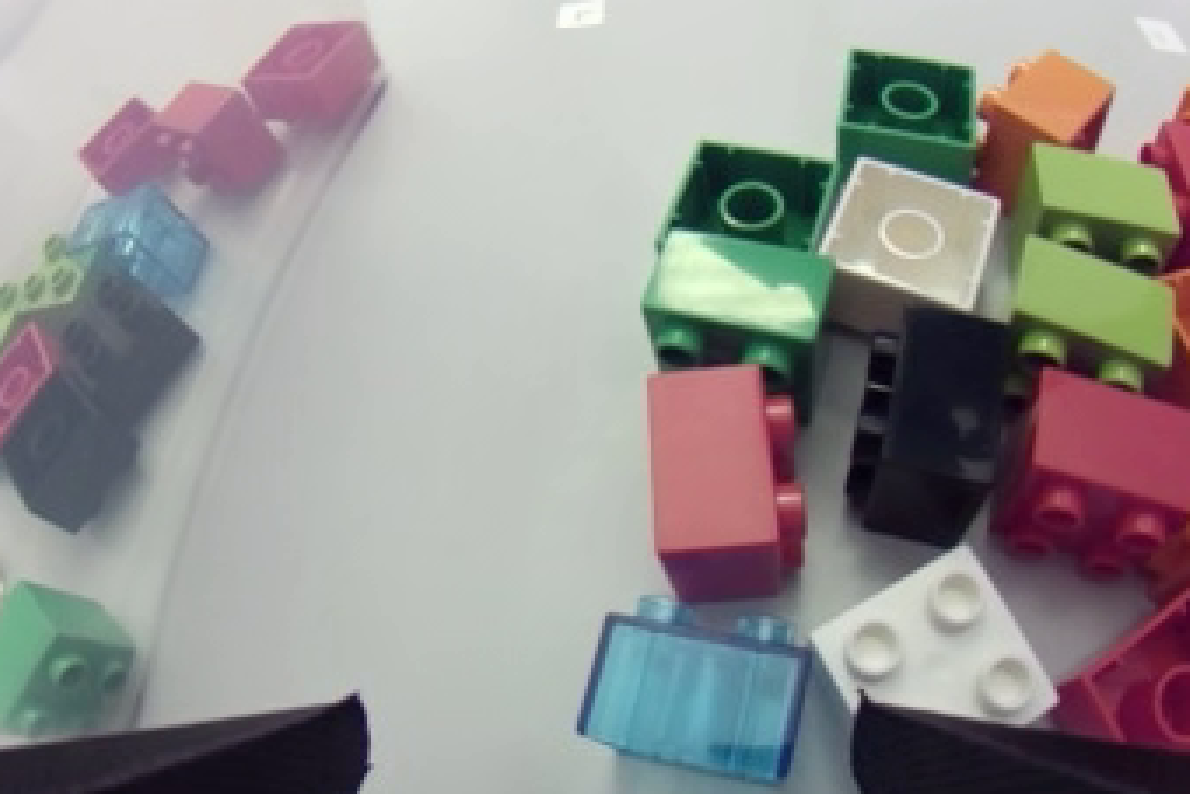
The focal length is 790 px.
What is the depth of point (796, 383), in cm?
13.9
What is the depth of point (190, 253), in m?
0.161
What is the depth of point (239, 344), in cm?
18.9
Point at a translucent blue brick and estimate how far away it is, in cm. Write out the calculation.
Location: (698, 687)
Edges: (593, 666), (799, 707)
Apparent size = sqrt((799 - 593)^2 + (707 - 666)^2) = 210 px
Real size ≈ 3.1 cm
Depth = focal length * real size / apparent size = 790 * 3.1 / 210 = 11.7 cm
